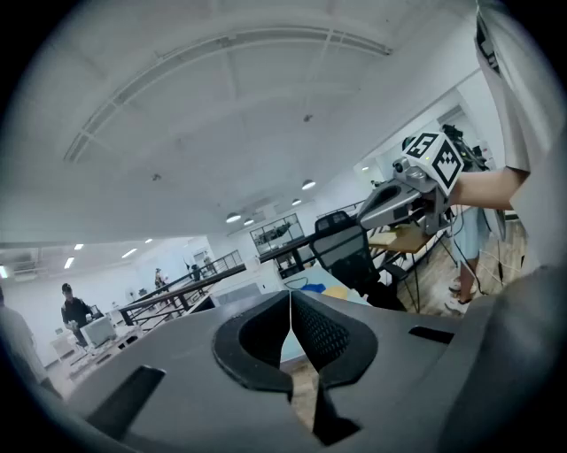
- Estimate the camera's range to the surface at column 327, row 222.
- 1.23 m
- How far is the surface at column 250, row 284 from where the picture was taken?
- 0.73 m
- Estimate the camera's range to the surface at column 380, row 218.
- 0.18 m
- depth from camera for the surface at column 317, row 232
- 1.22 m
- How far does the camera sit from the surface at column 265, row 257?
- 1.26 m
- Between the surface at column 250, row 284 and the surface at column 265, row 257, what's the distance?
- 0.53 m
